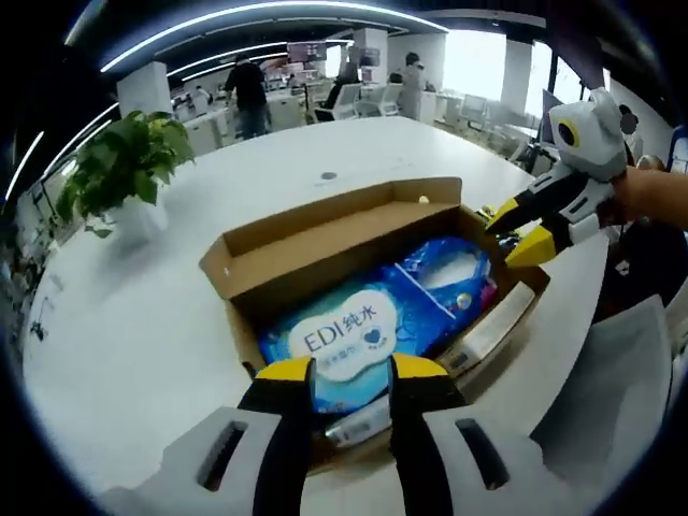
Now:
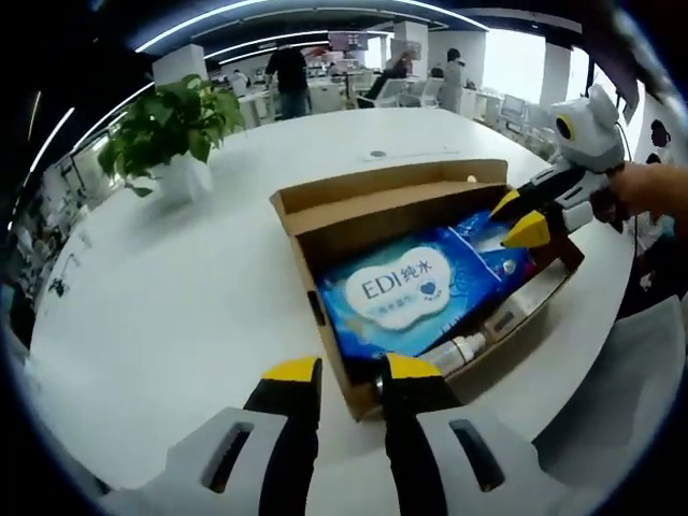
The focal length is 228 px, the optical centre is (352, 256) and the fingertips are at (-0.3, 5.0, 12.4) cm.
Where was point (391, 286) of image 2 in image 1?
[334, 337]
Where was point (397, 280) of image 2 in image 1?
[339, 330]
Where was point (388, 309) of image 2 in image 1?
[331, 361]
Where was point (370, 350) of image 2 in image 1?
[316, 405]
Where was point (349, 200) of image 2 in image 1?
[294, 237]
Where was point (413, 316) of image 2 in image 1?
[357, 367]
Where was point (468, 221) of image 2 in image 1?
[417, 253]
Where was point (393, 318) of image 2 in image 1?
[337, 371]
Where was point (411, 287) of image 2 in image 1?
[354, 337]
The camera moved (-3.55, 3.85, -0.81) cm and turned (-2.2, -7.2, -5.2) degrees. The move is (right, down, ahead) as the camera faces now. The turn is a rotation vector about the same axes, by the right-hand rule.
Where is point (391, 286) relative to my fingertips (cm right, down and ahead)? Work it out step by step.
Match in image 1: (334, 337)
Lens distortion: too large to triangulate
Depth by eye ≈ 21.5 cm
Right of the camera = (x − centre x) × depth / focal length = (391 − 352) × 21.5 / 228 = 3.7 cm
Down from the camera = (y − centre y) × depth / focal length = (286 − 256) × 21.5 / 228 = 2.8 cm
Offset = (right, down, depth) − fingertips = (3.7, 2.8, 21.5) − (-0.3, 5.0, 12.4) = (4.0, -2.2, 9.1) cm
Would the fingertips close on that exact spot? no
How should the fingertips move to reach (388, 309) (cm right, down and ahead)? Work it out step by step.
Match in image 1: (331, 361)
Lens distortion: too large to triangulate
Depth by eye ≈ 20.2 cm
Right of the camera ≈ 3.3 cm
Down from the camera ≈ 4.8 cm
Offset = (right, down, depth) − fingertips = (3.3, 4.8, 20.2) − (-0.3, 5.0, 12.4) = (3.6, -0.2, 7.8) cm
Would the fingertips close on that exact spot? no
